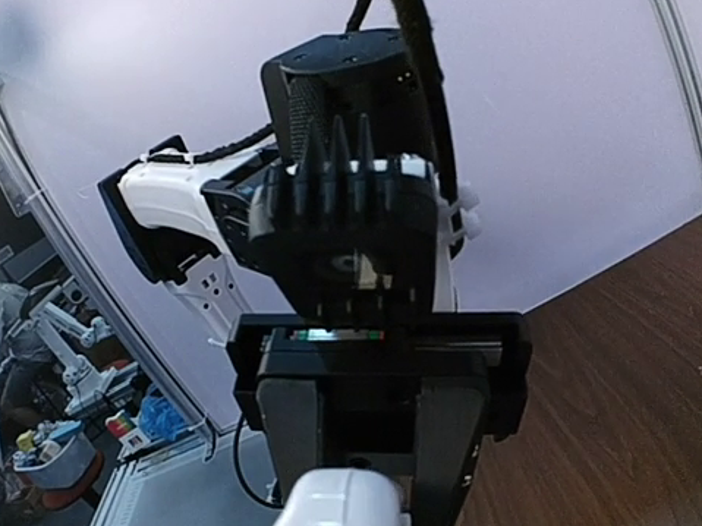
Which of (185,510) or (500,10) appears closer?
(500,10)

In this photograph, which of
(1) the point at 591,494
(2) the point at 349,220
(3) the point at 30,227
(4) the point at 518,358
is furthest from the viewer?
(3) the point at 30,227

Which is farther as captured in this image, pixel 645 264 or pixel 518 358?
pixel 645 264

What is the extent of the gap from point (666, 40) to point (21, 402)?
3.988 m

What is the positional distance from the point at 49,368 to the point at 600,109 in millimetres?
3602

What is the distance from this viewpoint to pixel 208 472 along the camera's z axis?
29.78 inches

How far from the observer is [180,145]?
1.477 feet

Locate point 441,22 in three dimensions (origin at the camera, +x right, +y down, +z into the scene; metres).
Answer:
(0.124, -0.334, 0.628)

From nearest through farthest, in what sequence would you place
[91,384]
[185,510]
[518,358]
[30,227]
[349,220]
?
[349,220] → [518,358] → [185,510] → [30,227] → [91,384]

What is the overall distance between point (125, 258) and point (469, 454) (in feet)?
2.346

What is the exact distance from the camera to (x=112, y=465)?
1.740 m

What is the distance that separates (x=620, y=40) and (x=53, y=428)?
2.152 metres

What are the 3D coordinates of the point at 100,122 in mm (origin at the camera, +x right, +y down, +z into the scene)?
(-368, -211, 652)

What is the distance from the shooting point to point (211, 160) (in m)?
0.337

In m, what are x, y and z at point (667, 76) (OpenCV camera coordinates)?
(0.512, -0.311, 0.660)

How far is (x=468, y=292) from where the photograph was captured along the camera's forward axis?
76.3 centimetres

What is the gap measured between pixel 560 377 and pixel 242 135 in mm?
533

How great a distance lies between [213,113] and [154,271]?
0.990 feet

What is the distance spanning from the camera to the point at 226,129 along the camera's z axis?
0.670 metres

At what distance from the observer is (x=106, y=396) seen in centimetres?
124.7

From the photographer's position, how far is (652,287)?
61.4 centimetres

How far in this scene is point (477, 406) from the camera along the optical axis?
0.133 metres

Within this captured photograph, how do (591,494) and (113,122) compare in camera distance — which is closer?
(591,494)
